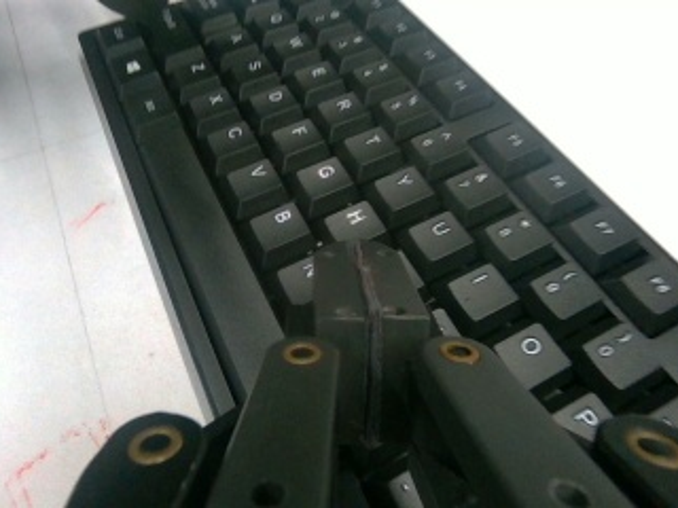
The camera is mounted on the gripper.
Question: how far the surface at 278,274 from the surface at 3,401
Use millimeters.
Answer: The Euclidean distance from the surface at 278,274 to the surface at 3,401 measures 84 millimeters.

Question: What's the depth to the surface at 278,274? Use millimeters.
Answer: In camera coordinates, the surface at 278,274 has a depth of 122 millimeters.

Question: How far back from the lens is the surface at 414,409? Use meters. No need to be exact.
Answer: In camera coordinates, the surface at 414,409 has a depth of 0.08 meters.

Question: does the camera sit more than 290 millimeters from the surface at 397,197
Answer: no

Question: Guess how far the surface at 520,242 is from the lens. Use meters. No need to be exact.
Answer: The depth of the surface at 520,242 is 0.13 meters.

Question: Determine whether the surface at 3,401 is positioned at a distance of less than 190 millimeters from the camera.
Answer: yes

